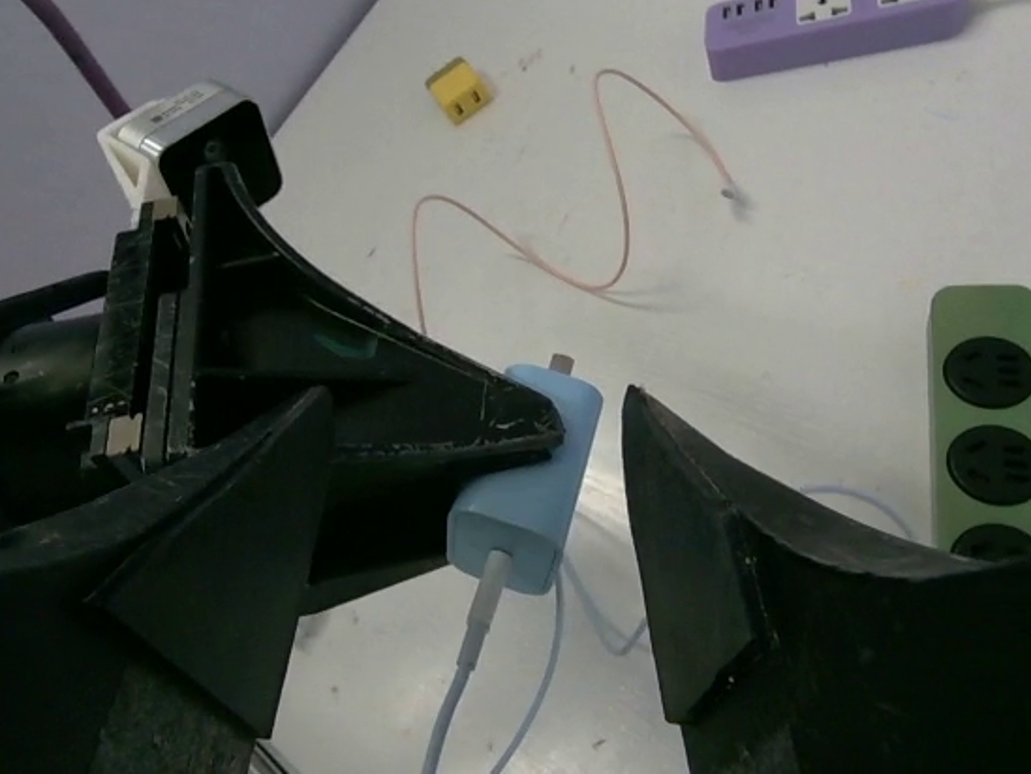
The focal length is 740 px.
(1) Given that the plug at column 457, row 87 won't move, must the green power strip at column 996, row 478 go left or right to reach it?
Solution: left
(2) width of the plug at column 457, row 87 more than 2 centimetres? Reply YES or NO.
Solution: YES
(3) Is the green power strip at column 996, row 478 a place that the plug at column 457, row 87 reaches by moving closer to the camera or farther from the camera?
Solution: closer
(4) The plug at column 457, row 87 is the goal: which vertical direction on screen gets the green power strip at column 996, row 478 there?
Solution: up
